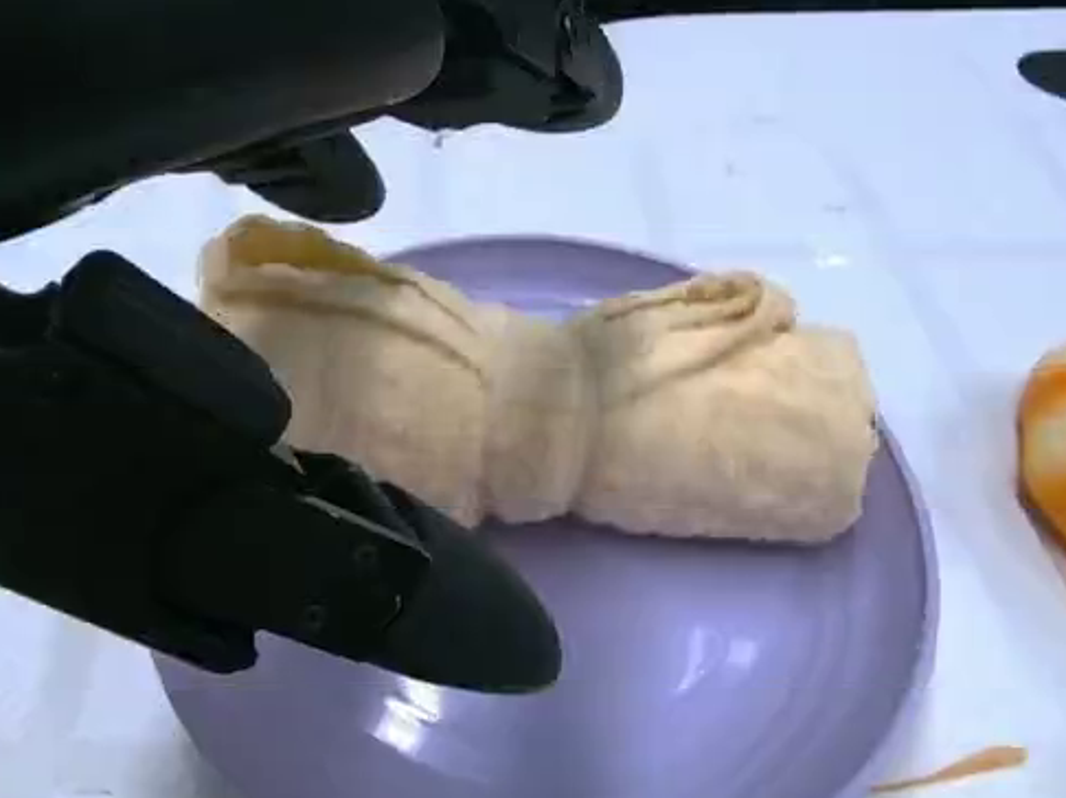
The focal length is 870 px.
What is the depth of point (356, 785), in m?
0.182
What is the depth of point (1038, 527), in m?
0.231
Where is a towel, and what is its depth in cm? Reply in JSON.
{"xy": [558, 406], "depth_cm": 20.8}
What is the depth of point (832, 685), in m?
0.193
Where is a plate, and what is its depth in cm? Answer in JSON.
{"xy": [729, 696], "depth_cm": 19.8}
